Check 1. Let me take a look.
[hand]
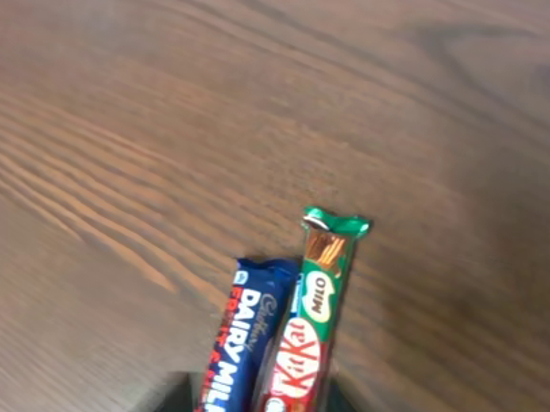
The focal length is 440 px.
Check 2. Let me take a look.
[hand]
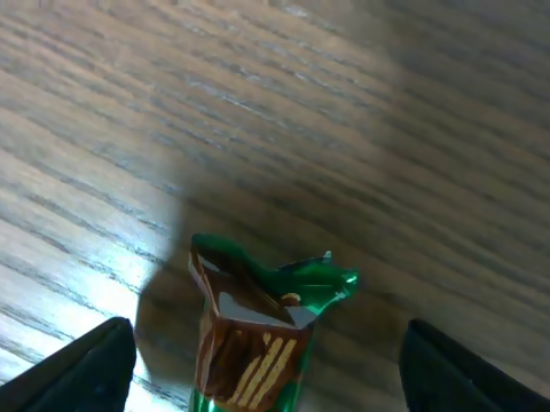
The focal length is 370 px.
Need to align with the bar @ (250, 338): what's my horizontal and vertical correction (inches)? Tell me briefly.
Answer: 0.1 inches left and 0.5 inches up, then it's aligned.
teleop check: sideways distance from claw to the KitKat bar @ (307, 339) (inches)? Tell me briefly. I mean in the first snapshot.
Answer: About 1.2 inches right.
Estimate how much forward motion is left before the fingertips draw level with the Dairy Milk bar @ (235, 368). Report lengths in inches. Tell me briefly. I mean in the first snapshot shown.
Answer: Around 4.3 inches forward.
